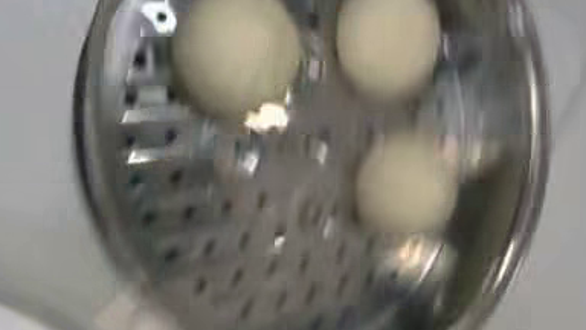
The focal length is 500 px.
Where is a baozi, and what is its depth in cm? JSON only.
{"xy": [237, 45], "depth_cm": 27.1}
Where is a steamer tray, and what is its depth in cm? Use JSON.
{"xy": [258, 246], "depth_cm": 33.0}
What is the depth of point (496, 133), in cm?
36.3
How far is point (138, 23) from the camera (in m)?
0.283
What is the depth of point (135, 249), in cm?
29.0
